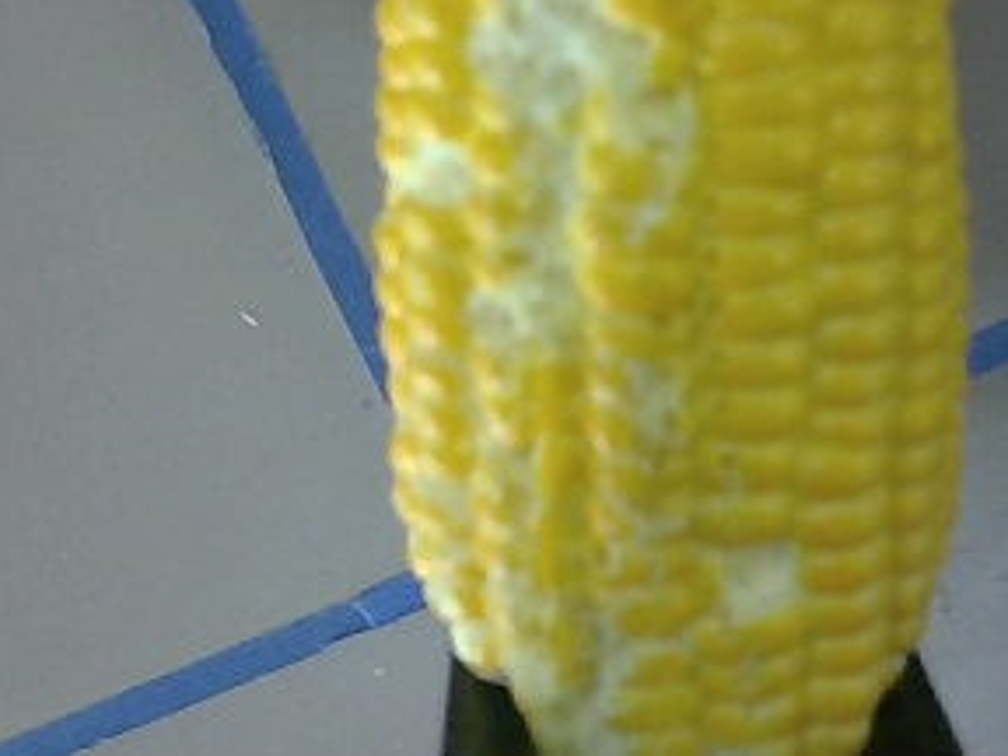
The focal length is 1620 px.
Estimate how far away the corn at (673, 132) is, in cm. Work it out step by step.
Physical size: about 4.1 cm
Edge pixels: (383, 132), (953, 132)
Size in the image = 953 - 383 = 570 px
Distance from the camera = focal length * physical size / size in the image = 1620 * 4.1 / 570 = 11.7 cm
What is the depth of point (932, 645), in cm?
39.1
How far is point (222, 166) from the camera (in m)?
0.369
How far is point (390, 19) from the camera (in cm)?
11.8
